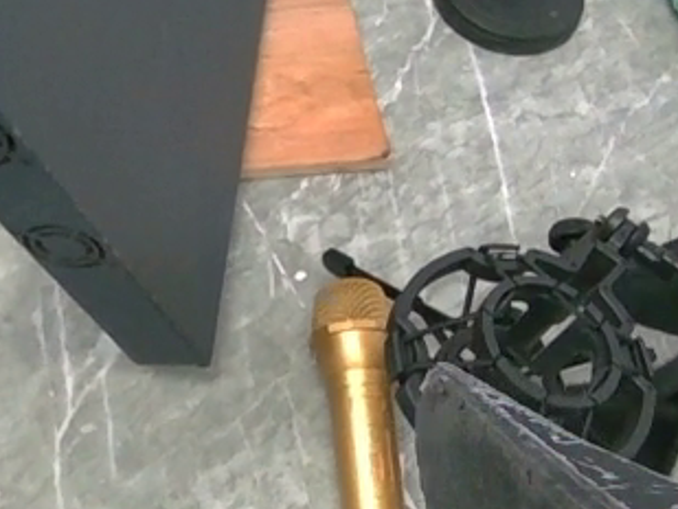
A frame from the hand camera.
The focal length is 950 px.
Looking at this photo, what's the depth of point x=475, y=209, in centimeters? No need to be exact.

63cm

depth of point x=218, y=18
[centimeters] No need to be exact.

55cm

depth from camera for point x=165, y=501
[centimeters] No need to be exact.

50cm

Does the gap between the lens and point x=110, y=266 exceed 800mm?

no

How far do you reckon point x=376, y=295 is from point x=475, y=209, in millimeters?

124mm

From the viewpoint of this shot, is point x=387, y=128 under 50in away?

yes

